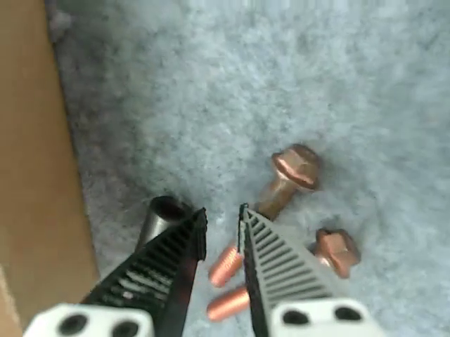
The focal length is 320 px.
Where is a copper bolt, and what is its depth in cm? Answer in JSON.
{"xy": [296, 164], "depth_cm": 10.9}
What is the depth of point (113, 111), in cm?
11.7
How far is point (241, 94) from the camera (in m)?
0.111
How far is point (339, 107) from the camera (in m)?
0.109
